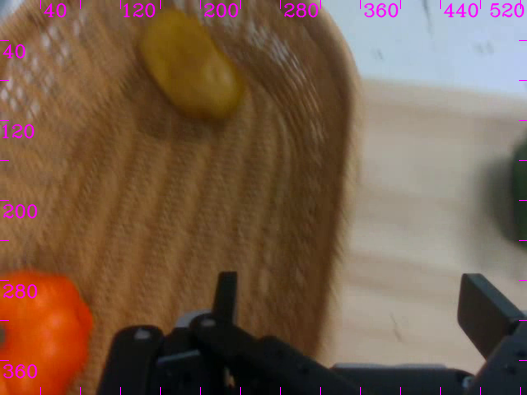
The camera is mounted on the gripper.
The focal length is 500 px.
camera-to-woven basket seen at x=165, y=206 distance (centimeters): 36.9
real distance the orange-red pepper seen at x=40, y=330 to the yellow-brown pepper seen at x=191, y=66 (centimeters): 19.4
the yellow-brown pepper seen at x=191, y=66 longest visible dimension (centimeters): 8.9
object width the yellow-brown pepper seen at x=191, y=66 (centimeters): 4.9
